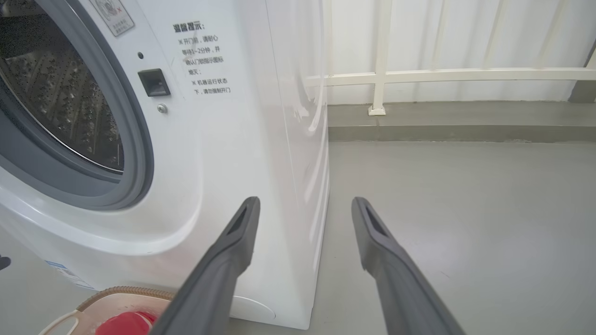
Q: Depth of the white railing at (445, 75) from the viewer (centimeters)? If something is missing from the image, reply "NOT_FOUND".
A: Maybe 93.9 centimeters.
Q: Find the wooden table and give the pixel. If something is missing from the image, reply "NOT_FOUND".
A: NOT_FOUND
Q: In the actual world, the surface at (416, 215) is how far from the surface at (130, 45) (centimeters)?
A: Around 70.6 centimeters, point to point.
